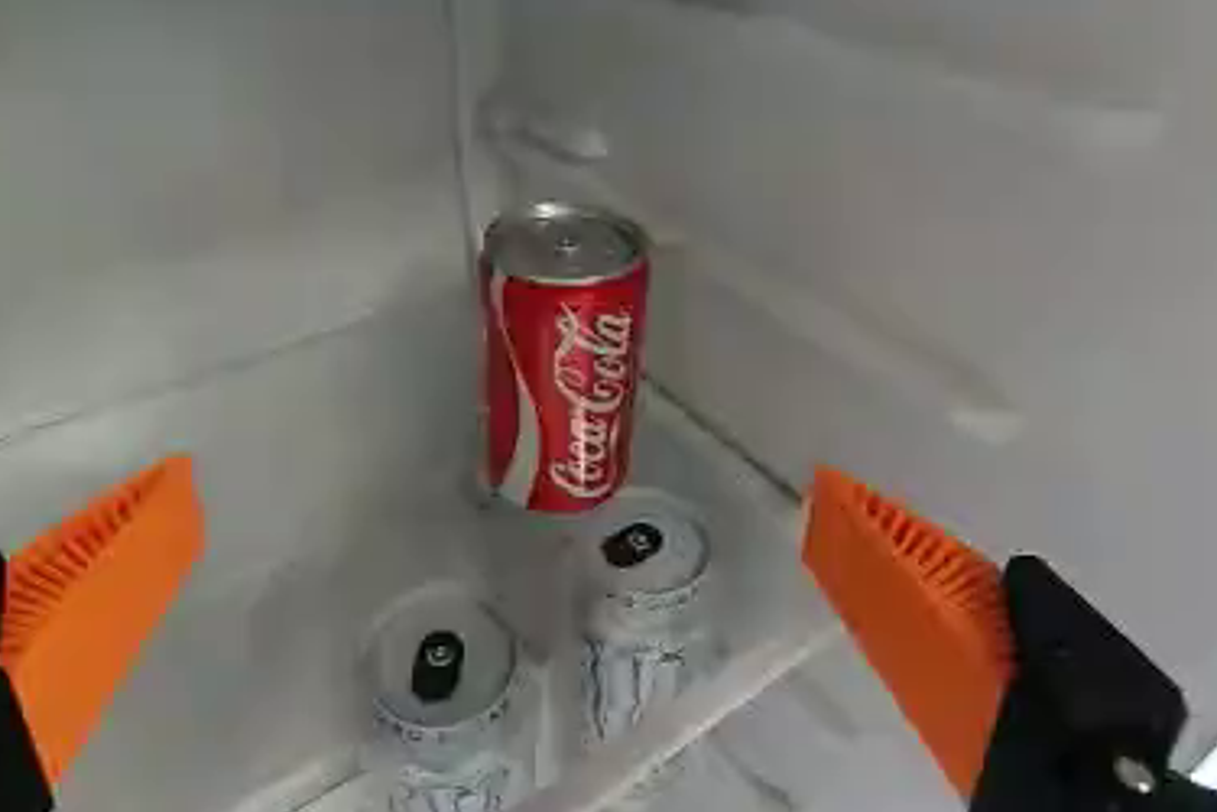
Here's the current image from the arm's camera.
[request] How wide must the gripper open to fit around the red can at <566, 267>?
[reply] The red can at <566, 267>: about 0.05 m.
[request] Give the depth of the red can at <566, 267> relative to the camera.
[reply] 0.24 m from the camera.
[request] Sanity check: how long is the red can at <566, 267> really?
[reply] It measures roughly 0.11 m.
